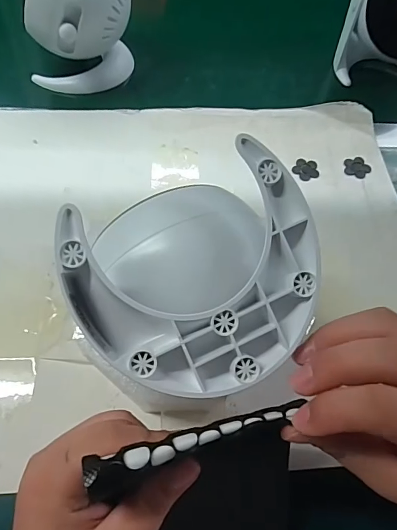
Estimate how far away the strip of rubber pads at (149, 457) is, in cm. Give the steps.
Opposite edges: (81, 466), (305, 404)
Physical span: about 9.7 cm
Apparent span = sqrt((305 - 81)^2 + (466 - 404)^2) = 232 px
Focal length: about 400 px
Depth = focal length * physical span / apparent span = 400 * 9.7 / 232 = 16.7 cm
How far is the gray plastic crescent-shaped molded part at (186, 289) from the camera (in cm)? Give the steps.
Opposite edges: (76, 326), (316, 229)
Physical span: about 13.4 cm
Apparent span = sqrt((316 - 76)^2 + (326 - 229)^2) = 259 px
Depth = focal length * physical span / apparent span = 400 * 13.4 / 259 = 20.7 cm
